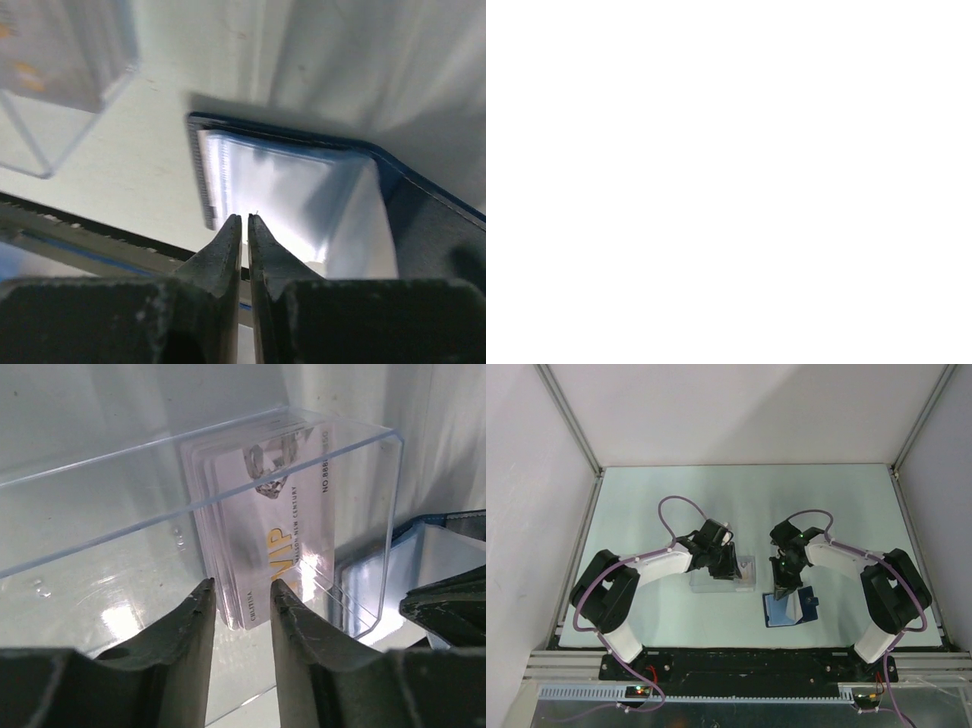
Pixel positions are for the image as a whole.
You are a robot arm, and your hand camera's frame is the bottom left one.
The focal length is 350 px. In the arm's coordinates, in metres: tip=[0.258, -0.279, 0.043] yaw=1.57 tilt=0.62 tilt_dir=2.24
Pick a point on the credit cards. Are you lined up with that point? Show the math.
Credit cards: pixel (267, 510)
Spot straight below the gripper: (237, 583)
Offset right in the image ≈ 0.014 m
Offset up in the image ≈ 0.032 m
Image right, in the arm's axes = (cos(yaw), sin(yaw)) = (cos(1.57), sin(1.57)) = (0.001, 1.000)
Image up, in the arm's axes = (-sin(yaw), cos(yaw)) = (-1.000, 0.001)
Move = offset right * image right + offset up * image up = 0.014 * (0.001, 1.000) + 0.032 * (-1.000, 0.001) = (-0.032, 0.014) m
Target = tip + move = (0.258, -0.279) + (-0.032, 0.014) = (0.226, -0.265) m
Distance to move = sqrt((-0.032)^2 + 0.014^2) = 0.035 m
Lined up (within 0.02 m)? 0.035 >= 0.02, so no
